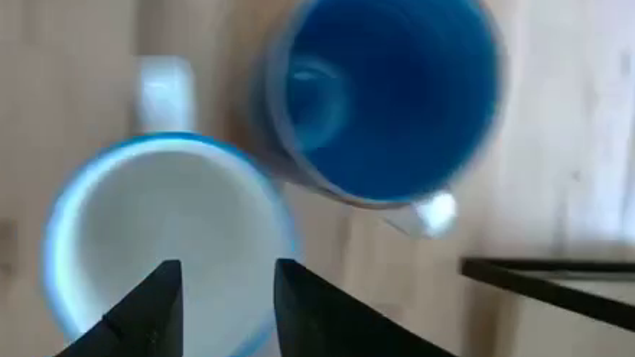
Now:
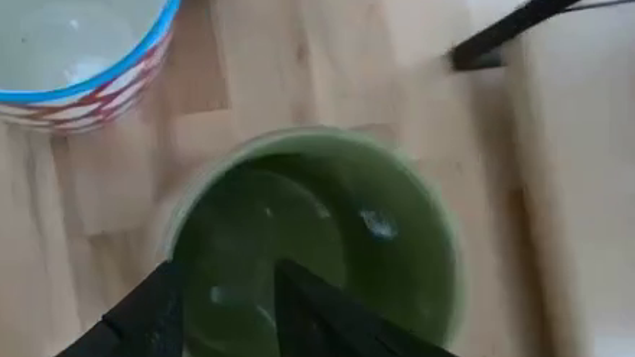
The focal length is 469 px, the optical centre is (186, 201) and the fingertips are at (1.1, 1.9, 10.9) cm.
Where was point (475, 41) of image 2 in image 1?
[483, 269]
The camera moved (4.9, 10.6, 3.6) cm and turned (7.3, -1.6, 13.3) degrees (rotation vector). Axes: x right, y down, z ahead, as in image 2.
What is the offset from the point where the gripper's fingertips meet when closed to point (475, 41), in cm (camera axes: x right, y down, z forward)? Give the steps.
In image 1: (483, 269)
Lens distortion: small
With the camera's turn undone = (483, 269) rotated by (-7.3, 1.6, -13.3) degrees = (522, 258)
Parallax in y = 258 - 41 = 217 px
Pixels from centre = 258 - 201 = 57 px
Depth = (focal length * move down - pixels from centre * move ahead) / parallax = (469 * 10.6 - 57 * 3.6) / 217 = (4971.4 - 205.2) / 217 = 4766.2 / 217 = 22.0 cm
Right of the camera ≈ 13.7 cm
Down from the camera ≈ -7.6 cm
From the fingertips = (right, down, depth) - fingertips = (13.7, -7.6, 22.0) - (1.1, 1.9, 10.9) = (12.6, -9.5, 11.1) cm
Would the fingertips close on that exact spot? no
